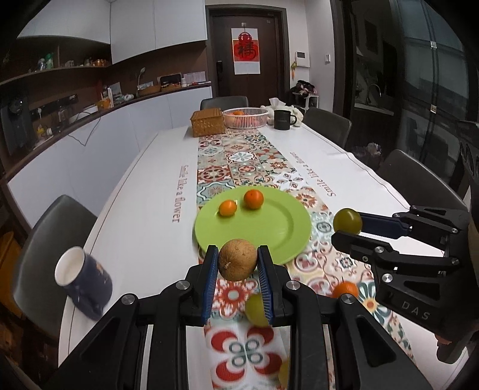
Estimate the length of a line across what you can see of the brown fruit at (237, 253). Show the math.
True size ≈ 2.7 cm
Edges: (236, 281), (239, 238)
Size in pixels = √((239 - 236)² + (281 - 238)²) = 43 px
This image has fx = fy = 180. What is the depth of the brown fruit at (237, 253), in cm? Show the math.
Distance = focal length × true size / size in pixels = 180 × 2.7 / 43 = 11.3 cm
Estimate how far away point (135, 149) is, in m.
1.636
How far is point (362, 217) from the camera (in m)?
0.136
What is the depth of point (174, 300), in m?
0.067
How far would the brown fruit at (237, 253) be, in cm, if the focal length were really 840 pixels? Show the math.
Distance = focal length × true size / size in pixels = 840 × 2.7 / 43 = 52.7 cm
